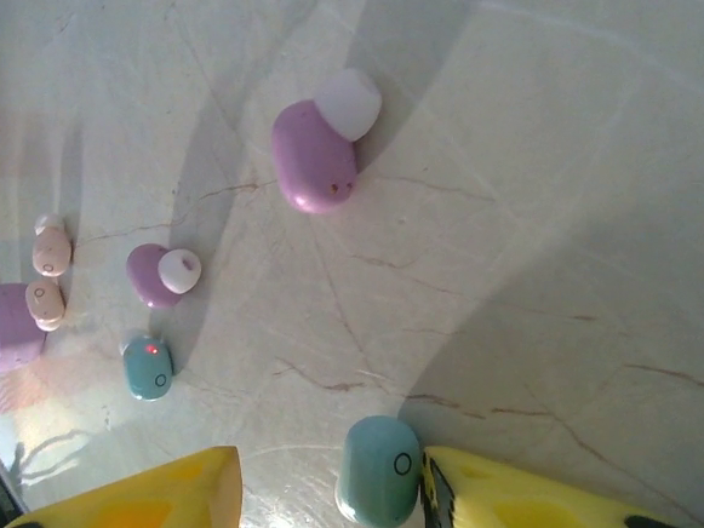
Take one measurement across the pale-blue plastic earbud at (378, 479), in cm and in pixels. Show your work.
Real span: about 2.2 cm
Edge pixels: (369, 527), (392, 416)
Span in the image = sqrt((392 - 369)^2 + (527 - 416)^2) = 113 px
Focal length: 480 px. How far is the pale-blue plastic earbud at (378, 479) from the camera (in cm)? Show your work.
Depth = focal length * real span / span in the image = 480 * 2.2 / 113 = 9.3 cm
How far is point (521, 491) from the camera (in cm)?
7.1
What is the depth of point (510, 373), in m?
0.081
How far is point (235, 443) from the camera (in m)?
0.147
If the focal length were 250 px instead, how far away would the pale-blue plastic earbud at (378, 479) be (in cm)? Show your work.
Depth = focal length * real span / span in the image = 250 * 2.2 / 113 = 4.9 cm
